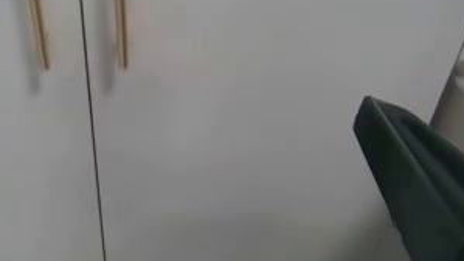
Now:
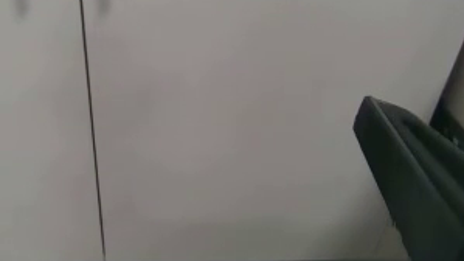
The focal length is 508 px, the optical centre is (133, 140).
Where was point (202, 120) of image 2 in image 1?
[198, 177]
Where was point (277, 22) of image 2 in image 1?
[265, 96]
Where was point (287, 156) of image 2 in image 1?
[277, 206]
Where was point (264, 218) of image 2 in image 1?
[256, 259]
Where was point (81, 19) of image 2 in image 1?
[88, 95]
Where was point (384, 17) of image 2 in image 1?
[362, 91]
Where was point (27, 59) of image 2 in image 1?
[39, 129]
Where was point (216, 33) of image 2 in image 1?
[210, 106]
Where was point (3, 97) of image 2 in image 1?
[17, 159]
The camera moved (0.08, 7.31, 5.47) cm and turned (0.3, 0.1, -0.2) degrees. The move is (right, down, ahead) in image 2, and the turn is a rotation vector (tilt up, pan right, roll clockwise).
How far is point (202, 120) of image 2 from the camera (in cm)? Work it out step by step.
Match in image 1: (198, 177)
Lens distortion: small
Corrected for the turn = (198, 177) rotated by (-0.3, -0.1, 0.2) degrees = (197, 180)
Disparity in y = 180 - 120 = 60 px
Pixels from centre = 180 - 140 = 40 px
Depth = (focal length * move down - pixels from centre * move ahead) / disparity = (508 * 7.31 - 40 * 5.47) / 60 = (3713.48 - 218.8) / 60 = 3494.68 / 60 = 58.2 cm
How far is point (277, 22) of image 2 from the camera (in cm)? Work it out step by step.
Match in image 1: (265, 96)
Lens distortion: small
Corrected for the turn = (265, 96) rotated by (-0.3, -0.1, 0.2) degrees = (264, 99)
Disparity in y = 99 - 22 = 77 px
Pixels from centre = 99 - 140 = -41 px
Depth = (focal length * move down - pixels from centre * move ahead) / disparity = (508 * 7.31 - (-41) * 5.47) / 77 = (3713.48 - (-224.27)) / 77 = 3937.75 / 77 = 51.1 cm
